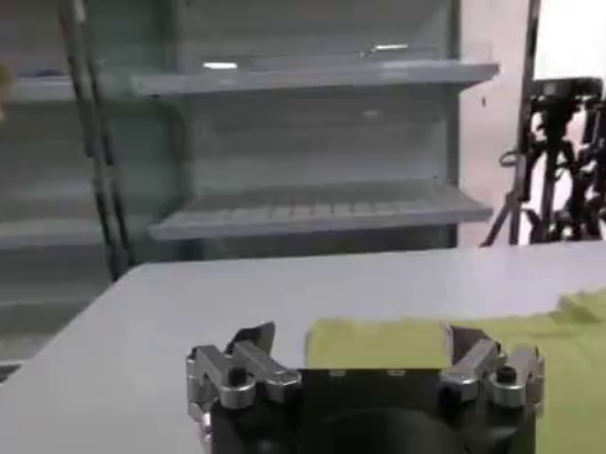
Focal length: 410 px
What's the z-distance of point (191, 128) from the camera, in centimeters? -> approximately 137.6 centimeters
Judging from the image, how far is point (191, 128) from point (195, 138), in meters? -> approximately 0.033 meters
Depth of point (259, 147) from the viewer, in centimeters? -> approximately 138.5 centimeters
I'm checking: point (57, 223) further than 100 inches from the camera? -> no
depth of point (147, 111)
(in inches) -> approximately 45.6 inches
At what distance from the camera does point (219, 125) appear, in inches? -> approximately 53.9 inches
